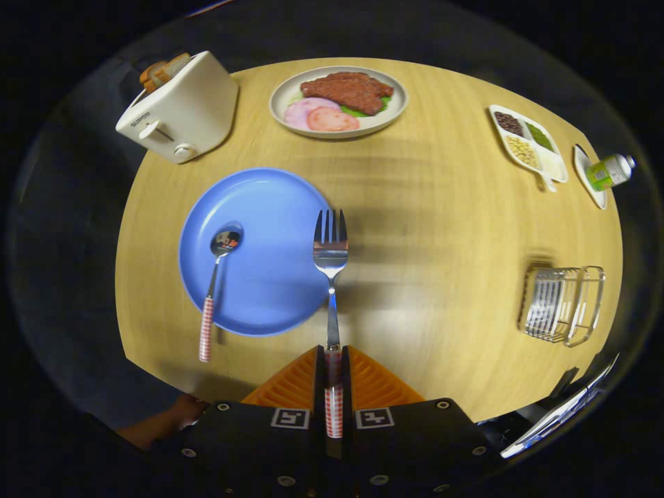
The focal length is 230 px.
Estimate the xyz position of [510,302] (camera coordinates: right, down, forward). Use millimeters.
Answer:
(227, 75, 216)

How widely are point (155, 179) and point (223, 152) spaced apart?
6.58 inches

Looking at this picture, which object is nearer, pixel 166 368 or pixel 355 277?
pixel 355 277

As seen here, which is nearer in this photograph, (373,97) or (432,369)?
(432,369)

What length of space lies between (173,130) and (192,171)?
104 millimetres

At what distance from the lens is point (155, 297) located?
290 millimetres

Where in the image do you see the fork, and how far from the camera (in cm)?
(330,257), 21.1 cm

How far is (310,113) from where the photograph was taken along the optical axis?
267 mm

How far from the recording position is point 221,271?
266 mm

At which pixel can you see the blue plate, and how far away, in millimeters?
[262,277], 257 millimeters

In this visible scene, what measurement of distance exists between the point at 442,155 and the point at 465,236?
128mm

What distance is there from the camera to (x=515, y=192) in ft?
0.748

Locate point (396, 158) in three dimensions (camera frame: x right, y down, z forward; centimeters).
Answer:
(8.2, -13.3, 26.0)

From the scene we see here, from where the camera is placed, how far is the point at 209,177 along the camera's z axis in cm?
29.6

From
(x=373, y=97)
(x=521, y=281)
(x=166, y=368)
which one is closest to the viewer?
(x=521, y=281)

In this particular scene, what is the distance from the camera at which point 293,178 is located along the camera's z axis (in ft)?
0.795

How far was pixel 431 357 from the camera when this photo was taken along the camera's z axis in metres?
0.226

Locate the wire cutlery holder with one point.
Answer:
[561, 304]

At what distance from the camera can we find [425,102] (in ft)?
0.871

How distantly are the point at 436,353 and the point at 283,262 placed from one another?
8.77 inches
